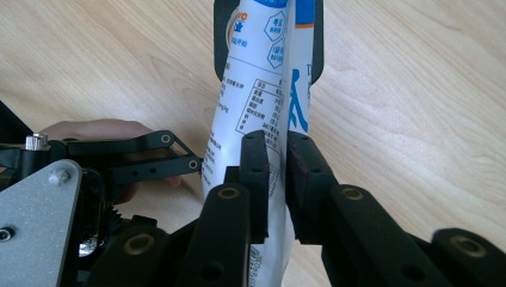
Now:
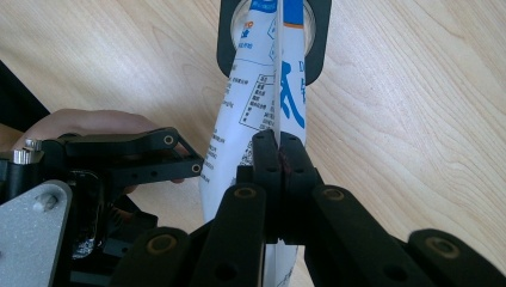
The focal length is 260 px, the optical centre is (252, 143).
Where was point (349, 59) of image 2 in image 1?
[348, 64]
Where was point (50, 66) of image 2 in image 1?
[54, 106]
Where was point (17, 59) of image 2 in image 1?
[22, 103]
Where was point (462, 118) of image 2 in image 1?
[477, 109]
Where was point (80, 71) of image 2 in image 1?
[83, 107]
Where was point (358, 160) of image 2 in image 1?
[375, 166]
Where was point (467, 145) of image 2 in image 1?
[489, 136]
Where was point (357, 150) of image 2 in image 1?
[372, 155]
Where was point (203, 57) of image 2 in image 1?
[202, 80]
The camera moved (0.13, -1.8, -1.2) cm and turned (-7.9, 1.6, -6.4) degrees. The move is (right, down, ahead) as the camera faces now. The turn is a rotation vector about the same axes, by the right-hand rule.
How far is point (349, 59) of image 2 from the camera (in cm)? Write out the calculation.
Same point in image 1: (348, 64)
Lens distortion: small
Without the rotation = (348, 64) rotated by (7.9, -1.6, 6.4) degrees = (355, 36)
Disparity in y = 36 − 59 = -23 px
Pixels from centre = 36 − 143 = -107 px
Depth = (focal length × move down − pixels from centre × move ahead) ÷ disparity = (260 × (-1.8) − (-107) × (-1.2)) ÷ (-23) = (-468 − 128.4) ÷ (-23) = -596.4 ÷ (-23) = 25.9 cm
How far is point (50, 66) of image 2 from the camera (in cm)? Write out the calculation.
Same point in image 1: (54, 106)
Lens distortion: small
Without the rotation = (54, 106) rotated by (7.9, -1.6, 6.4) degrees = (42, 43)
Disparity in y = 43 − 66 = -23 px
Pixels from centre = 43 − 143 = -100 px
Depth = (focal length × move down − pixels from centre × move ahead) ÷ disparity = (260 × (-1.8) − (-100) × (-1.2)) ÷ (-23) = (-468 − 120) ÷ (-23) = -588 ÷ (-23) = 25.6 cm
